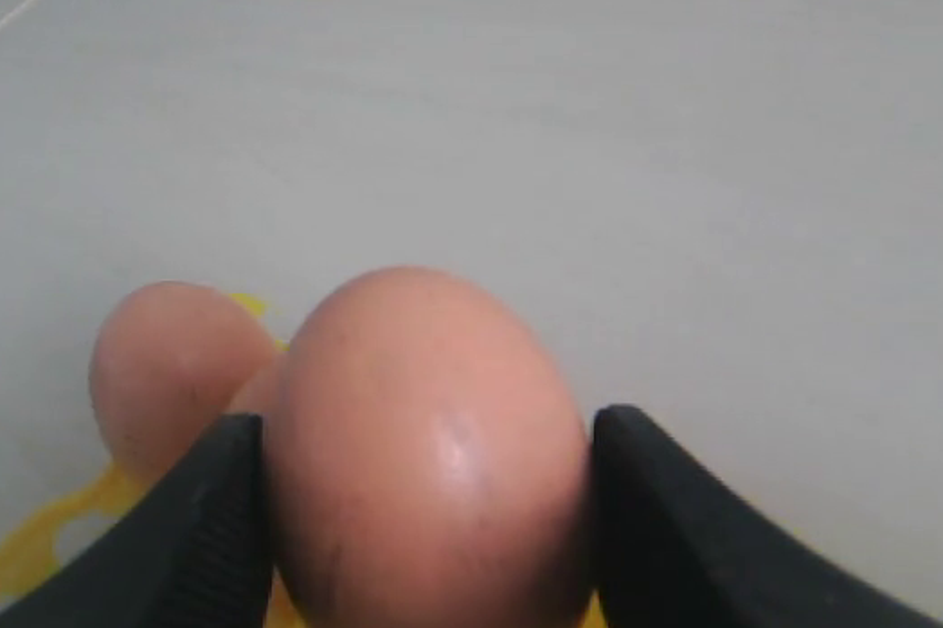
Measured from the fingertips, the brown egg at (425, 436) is 24 mm away.
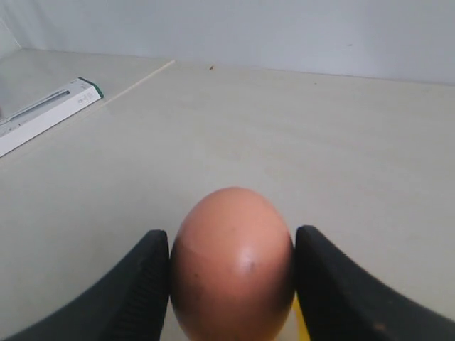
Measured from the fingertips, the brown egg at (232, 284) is 25 mm away.
